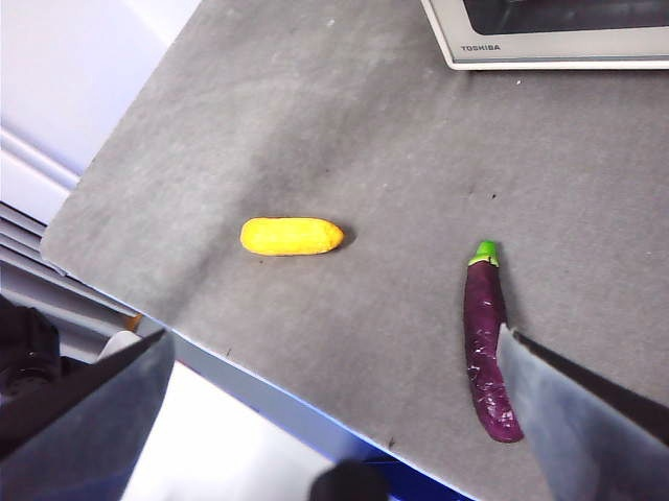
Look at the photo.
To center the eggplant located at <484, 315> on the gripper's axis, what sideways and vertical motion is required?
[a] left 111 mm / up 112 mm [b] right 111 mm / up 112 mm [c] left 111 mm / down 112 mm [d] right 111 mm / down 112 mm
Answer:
d
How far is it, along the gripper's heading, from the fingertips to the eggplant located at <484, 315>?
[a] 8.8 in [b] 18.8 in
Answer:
a
